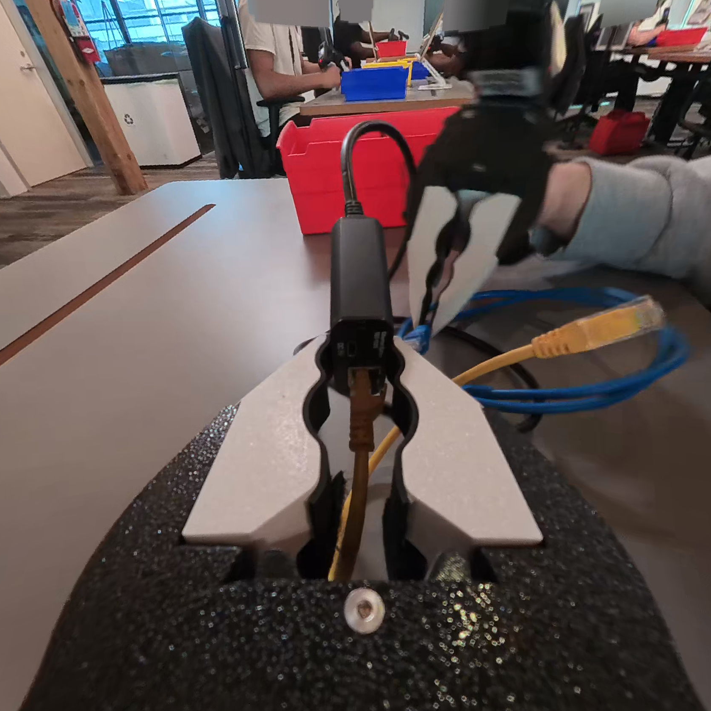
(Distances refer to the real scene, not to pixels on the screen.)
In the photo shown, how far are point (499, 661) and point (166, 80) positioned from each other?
4.96 m

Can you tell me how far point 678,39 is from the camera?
2907 millimetres

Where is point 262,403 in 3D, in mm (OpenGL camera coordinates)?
(-26, -14, -95)

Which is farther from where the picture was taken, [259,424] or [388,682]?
[259,424]

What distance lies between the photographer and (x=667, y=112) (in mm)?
3106

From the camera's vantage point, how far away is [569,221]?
29.8cm

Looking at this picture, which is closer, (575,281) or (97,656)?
(97,656)

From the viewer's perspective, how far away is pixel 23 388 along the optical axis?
0.26 metres

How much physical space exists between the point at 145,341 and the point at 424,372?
283mm

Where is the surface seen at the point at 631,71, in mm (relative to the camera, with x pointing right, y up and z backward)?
(2578, 2634, -3300)

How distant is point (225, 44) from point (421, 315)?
1.95m

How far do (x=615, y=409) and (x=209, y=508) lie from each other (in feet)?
0.79

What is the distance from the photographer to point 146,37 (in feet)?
13.78

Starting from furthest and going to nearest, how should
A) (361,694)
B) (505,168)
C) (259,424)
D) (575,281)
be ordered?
(575,281) > (505,168) > (259,424) > (361,694)

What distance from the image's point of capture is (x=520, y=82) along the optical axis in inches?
8.31

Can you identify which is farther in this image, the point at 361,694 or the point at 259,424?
the point at 259,424

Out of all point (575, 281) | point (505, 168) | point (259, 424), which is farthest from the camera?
point (575, 281)

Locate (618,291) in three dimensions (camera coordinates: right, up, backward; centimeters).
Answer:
(19.9, 4.7, -25.8)

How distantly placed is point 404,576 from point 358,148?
0.41m

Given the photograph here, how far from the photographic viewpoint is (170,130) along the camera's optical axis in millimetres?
3757

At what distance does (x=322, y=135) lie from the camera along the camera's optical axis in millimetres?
555

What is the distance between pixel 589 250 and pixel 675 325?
92 millimetres

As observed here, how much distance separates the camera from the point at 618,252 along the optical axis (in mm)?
307
